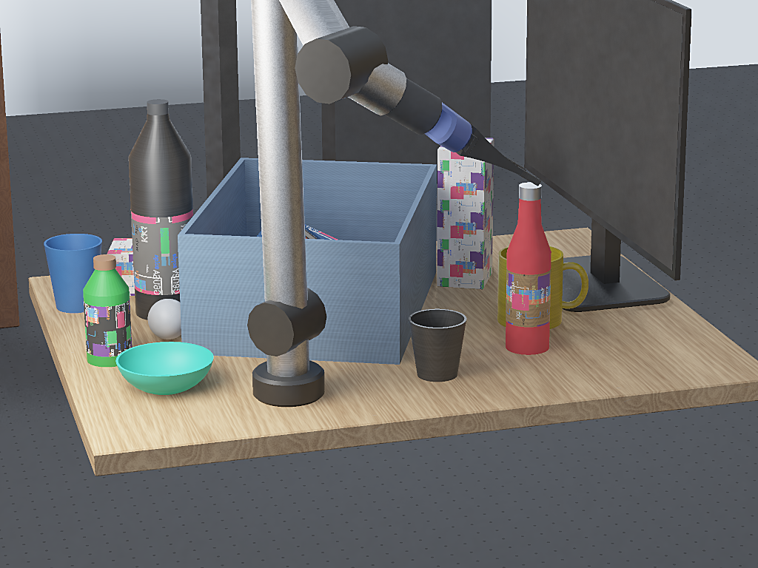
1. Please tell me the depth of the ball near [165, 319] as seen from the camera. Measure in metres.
About 2.84 metres from the camera.
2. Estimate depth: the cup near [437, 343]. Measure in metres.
Approximately 2.69 metres.
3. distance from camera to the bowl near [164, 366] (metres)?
2.74 metres, roughly.
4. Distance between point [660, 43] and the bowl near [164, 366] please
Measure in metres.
Around 0.79 metres, point to point.
